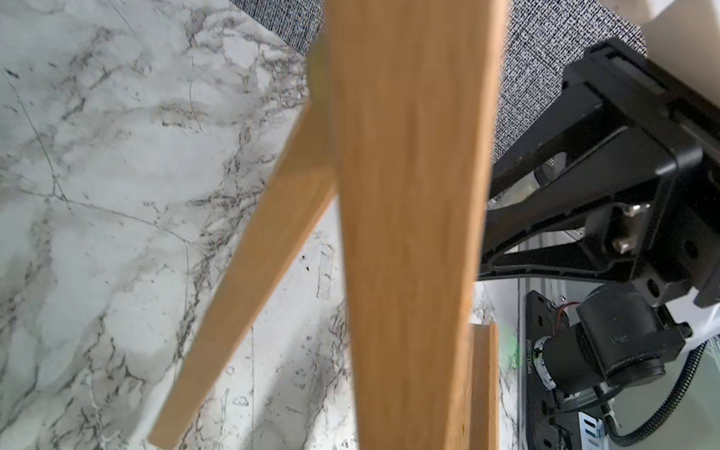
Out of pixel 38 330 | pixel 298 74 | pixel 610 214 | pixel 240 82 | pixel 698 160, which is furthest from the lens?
pixel 298 74

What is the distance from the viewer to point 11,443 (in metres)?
0.211

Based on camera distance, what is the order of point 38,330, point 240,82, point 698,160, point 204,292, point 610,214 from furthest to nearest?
point 240,82
point 204,292
point 38,330
point 610,214
point 698,160

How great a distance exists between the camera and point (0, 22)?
1.133ft

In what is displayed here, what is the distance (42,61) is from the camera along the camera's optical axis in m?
0.344

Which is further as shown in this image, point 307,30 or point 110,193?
point 307,30

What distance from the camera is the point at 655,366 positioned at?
1.088 feet

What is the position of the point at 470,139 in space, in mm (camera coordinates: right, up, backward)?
(12, 8, -40)

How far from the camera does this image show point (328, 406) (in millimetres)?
293

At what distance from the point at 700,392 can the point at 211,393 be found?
757 mm

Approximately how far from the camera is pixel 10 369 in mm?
227

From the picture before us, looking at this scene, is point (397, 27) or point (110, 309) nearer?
point (397, 27)

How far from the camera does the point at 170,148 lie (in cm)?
35.6

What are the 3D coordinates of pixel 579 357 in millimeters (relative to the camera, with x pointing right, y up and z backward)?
(224, -127, -372)

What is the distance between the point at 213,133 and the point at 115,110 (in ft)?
0.246

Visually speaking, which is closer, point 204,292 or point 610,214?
point 610,214

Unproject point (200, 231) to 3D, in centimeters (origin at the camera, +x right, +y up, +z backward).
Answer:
(-12.4, -0.7, -32.6)

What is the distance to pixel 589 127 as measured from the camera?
14.6 centimetres

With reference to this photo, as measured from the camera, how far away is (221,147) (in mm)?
385

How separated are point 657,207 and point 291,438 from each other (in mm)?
253

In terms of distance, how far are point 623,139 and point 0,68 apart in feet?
1.347

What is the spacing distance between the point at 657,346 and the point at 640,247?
0.878ft

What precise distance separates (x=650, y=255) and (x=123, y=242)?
12.47 inches
